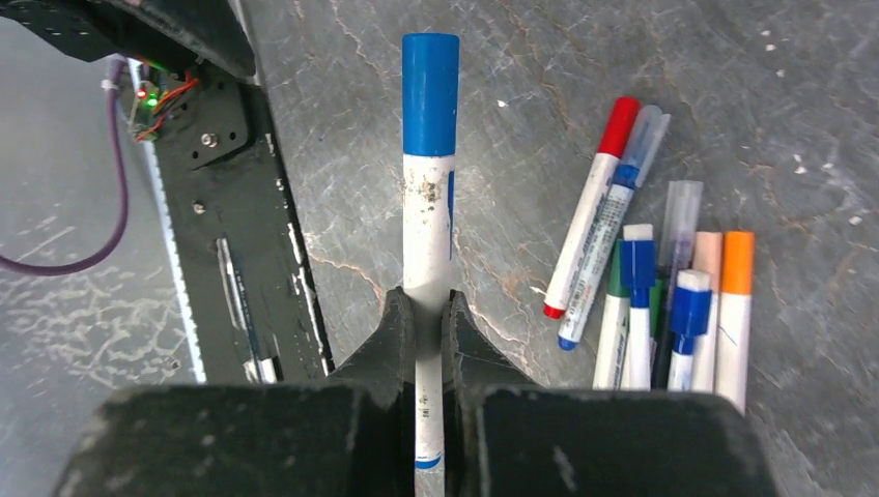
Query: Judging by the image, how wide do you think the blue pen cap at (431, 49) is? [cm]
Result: About 1.4 centimetres across.
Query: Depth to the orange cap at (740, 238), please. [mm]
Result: Somewhere near 213 millimetres.
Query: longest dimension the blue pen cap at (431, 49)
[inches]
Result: Maybe 1.2 inches.
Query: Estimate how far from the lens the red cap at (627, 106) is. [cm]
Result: I'd say 22.9 centimetres.
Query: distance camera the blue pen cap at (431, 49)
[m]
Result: Close to 0.113 metres.
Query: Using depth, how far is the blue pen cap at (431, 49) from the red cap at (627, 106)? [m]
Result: ~0.155 metres
